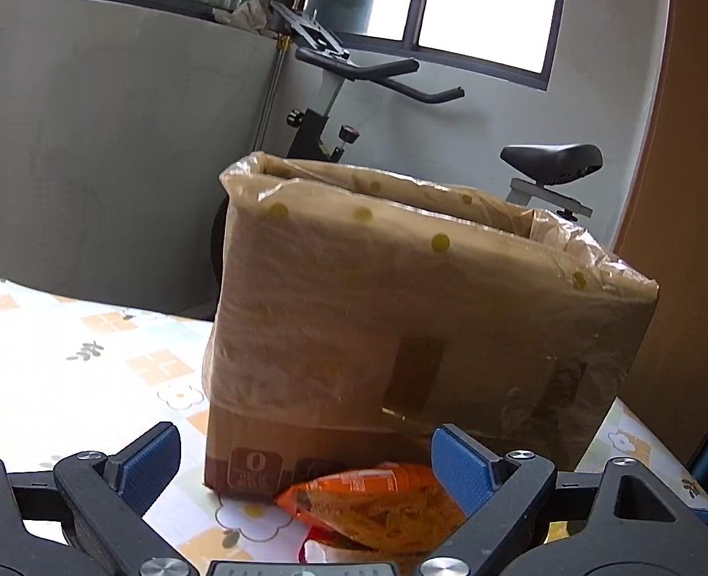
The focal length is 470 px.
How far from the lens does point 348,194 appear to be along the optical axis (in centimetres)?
21.7

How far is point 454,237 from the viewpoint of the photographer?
0.219m

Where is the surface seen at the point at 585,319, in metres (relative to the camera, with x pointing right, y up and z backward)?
(0.126, -0.015, -0.234)

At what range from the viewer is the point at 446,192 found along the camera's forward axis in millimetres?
418

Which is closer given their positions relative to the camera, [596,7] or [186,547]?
[186,547]

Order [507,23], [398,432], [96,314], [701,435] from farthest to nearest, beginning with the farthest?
[507,23] > [701,435] > [96,314] > [398,432]

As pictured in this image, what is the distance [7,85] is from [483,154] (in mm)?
1260

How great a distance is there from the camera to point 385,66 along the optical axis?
0.906 meters

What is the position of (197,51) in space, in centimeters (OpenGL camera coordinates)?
(-45.1, 72.1, -124.5)

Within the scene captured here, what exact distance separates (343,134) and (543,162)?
54.5 centimetres

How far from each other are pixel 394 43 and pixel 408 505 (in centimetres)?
159.2

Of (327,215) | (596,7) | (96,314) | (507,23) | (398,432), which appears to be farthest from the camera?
(507,23)

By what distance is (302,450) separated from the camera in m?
0.255

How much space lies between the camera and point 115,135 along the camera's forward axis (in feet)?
3.683

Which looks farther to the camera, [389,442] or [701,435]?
[701,435]

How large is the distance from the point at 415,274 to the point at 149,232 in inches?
51.90

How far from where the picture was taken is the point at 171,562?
56mm

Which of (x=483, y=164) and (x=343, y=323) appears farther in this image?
(x=483, y=164)

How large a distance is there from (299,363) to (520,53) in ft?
4.779

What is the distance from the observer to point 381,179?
409 millimetres

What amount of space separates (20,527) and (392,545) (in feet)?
0.701

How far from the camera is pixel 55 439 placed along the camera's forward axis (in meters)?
0.307

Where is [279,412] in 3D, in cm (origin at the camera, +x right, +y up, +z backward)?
(-3.9, -6.6, -24.4)
